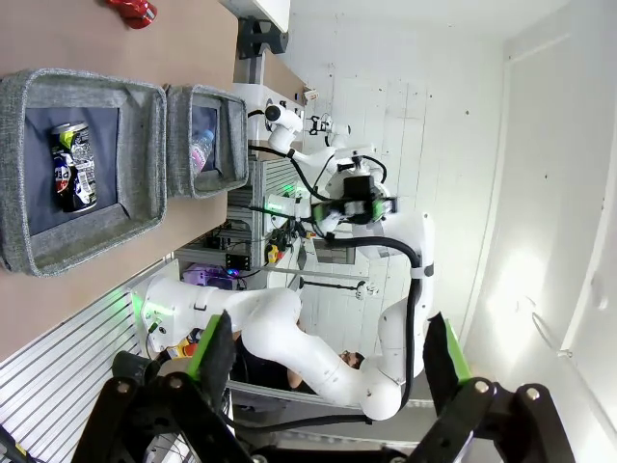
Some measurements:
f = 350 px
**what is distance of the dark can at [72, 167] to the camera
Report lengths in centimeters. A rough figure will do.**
36 cm

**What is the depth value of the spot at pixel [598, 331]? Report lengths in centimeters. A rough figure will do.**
146 cm

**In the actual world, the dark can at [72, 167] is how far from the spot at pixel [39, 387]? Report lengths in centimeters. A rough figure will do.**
43 cm

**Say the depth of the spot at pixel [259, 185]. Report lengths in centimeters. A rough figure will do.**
186 cm

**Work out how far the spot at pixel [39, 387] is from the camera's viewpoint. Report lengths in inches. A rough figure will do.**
18 in

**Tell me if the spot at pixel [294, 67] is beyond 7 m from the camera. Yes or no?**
no

